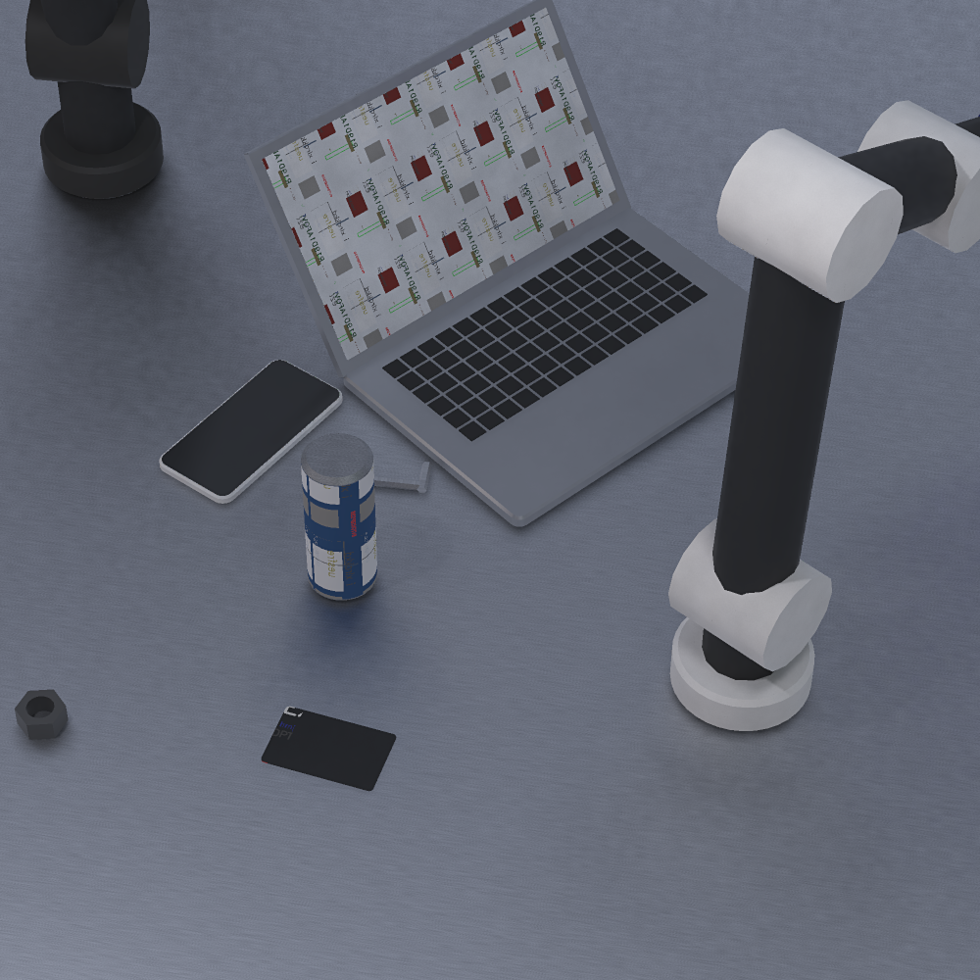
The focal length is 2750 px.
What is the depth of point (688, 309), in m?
2.29
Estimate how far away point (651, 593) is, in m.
2.09
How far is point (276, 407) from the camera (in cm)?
221.5
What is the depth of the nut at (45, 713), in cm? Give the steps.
Actual size: about 3.6 cm
Edge pixels: (17, 718), (66, 710)
Size in pixels = sqrt((66 - 17)^2 + (718 - 710)^2) = 50 px
Distance from the camera = focal length * actual size / size in pixels = 2750 * 3.6 / 50 = 198.0 cm
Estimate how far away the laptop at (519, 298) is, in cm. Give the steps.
Actual size: about 37.1 cm
Edge pixels: (379, 81), (625, 460)
Size in pixels = sqrt((625 - 379)^2 + (460 - 81)^2) = 452 px
Distance from the camera = focal length * actual size / size in pixels = 2750 * 37.1 / 452 = 225.7 cm
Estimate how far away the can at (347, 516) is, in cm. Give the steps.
Actual size: about 5.2 cm
Edge pixels: (303, 518), (374, 515)
Size in pixels = sqrt((374 - 303)^2 + (518 - 515)^2) = 71 px
Distance from the camera = focal length * actual size / size in pixels = 2750 * 5.2 / 71 = 201.4 cm
